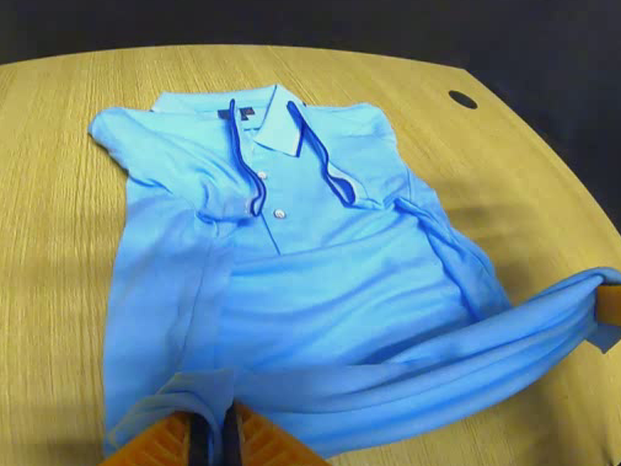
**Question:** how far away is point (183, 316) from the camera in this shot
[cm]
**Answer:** about 24.4 cm

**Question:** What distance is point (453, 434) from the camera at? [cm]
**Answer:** about 24.9 cm

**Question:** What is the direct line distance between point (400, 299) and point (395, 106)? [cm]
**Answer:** about 34.0 cm

